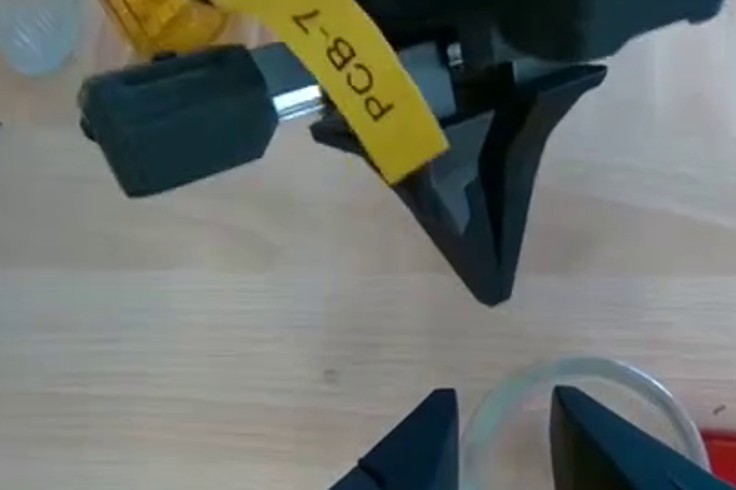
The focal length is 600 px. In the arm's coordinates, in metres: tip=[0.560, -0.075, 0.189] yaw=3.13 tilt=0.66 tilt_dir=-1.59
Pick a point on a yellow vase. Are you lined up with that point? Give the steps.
Yellow vase: at (166, 20)
Where the gripper would land if lowered vertically: (474, 460)
Error right in the image: about -0.167 m
Error up in the image: about 0.236 m
Image right, in the arm's axes = (cos(yaw), sin(yaw)) = (cos(3.13), sin(3.13)) = (-1.000, 0.012)
Image up, in the arm's axes = (-sin(yaw), cos(yaw)) = (-0.012, -1.000)
Move = error right * image right + error up * image up = -0.167 * (-1.000, 0.012) + 0.236 * (-0.012, -1.000) = (0.164, -0.238) m
New position = tip + move = (0.560, -0.075) + (0.164, -0.238) = (0.724, -0.313) m
Distance to move = sqrt(0.164^2 + (-0.238)^2) = 0.289 m
Lined up (within 0.02 m)? 0.289 >= 0.02, so no
